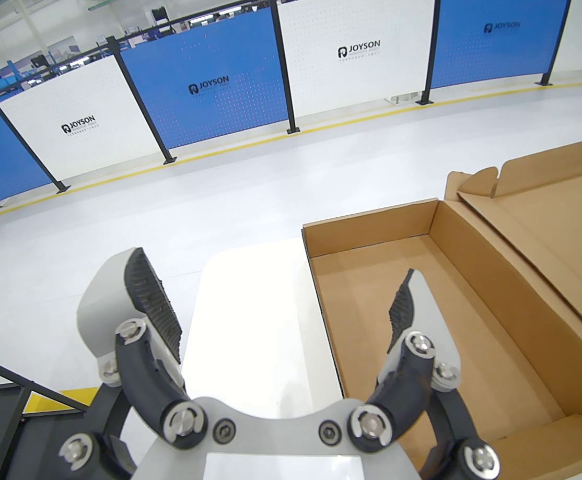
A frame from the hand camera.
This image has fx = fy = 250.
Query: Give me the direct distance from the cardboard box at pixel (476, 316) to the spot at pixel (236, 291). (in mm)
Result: 324mm
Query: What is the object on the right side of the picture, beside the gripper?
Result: It is an open, empty cardboard box.
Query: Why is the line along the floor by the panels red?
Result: It isn't red; it's yellow.
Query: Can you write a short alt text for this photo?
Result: A two-fingered robot gripper reaches over a white surface in a bright industrial space lined with blue and white panels.
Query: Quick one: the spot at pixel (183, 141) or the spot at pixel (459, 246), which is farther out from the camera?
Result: the spot at pixel (183, 141)
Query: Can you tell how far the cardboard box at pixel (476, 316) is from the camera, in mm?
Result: 312mm
